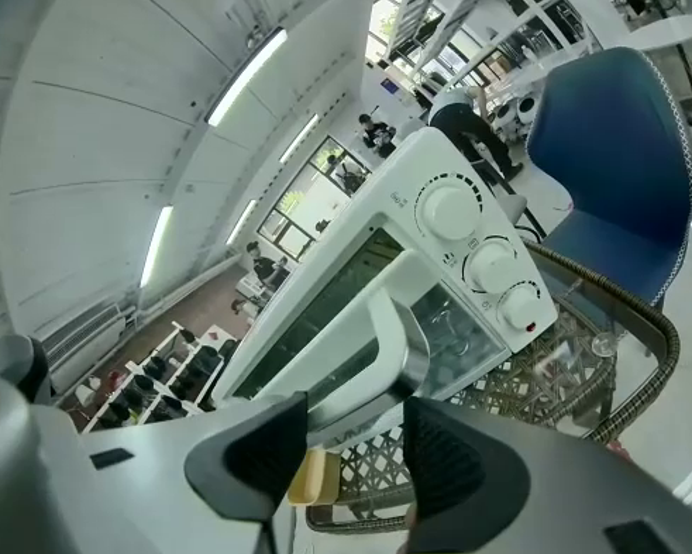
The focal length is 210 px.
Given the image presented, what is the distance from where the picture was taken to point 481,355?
215 millimetres

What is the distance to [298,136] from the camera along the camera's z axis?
3908 millimetres

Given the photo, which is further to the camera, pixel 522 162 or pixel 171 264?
pixel 171 264

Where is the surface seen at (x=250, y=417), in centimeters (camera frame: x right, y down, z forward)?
(-3.8, 5.4, 6.9)

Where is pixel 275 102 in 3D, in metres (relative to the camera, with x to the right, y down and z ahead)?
(-1.175, -2.896, 2.908)

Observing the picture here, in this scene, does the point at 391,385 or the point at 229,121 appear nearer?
the point at 391,385

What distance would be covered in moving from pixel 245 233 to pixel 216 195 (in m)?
1.327

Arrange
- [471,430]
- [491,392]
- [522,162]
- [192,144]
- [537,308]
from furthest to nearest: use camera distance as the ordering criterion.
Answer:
[192,144] → [522,162] → [491,392] → [537,308] → [471,430]

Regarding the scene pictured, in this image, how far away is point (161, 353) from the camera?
92.84 inches

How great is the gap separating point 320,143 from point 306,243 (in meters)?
2.213

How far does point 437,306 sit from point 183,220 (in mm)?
4142

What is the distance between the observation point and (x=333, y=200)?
178.39 inches

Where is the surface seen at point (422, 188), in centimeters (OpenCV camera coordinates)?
(5.2, -6.2, 13.7)

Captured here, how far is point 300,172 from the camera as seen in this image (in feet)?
14.185

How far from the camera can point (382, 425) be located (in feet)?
0.932

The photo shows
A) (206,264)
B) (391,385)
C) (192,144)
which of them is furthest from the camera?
(206,264)

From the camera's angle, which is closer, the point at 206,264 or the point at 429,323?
the point at 429,323

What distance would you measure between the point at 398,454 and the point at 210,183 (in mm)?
4150

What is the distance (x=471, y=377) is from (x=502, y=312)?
0.343ft

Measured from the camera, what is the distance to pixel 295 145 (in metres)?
4.045

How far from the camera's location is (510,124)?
5.319ft

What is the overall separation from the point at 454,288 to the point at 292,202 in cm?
484.2

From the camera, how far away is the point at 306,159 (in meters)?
4.291
